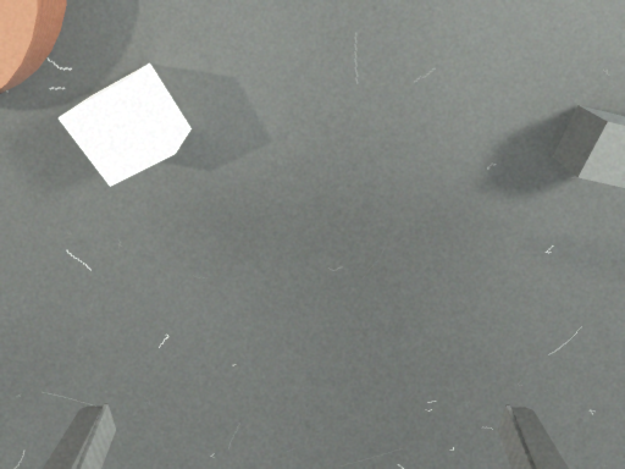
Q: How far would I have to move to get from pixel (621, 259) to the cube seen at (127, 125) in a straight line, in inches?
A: approximately 9.6 in
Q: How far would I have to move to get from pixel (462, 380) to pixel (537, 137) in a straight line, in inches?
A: approximately 5.9 in
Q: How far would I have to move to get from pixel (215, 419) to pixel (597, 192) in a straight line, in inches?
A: approximately 9.8 in
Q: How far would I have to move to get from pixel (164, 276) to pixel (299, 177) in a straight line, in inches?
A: approximately 3.5 in
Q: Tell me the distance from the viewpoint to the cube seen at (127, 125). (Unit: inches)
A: approximately 7.2 in
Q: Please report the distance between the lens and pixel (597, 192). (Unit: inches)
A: approximately 9.2 in
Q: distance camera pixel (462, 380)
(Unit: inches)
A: approximately 11.6 in
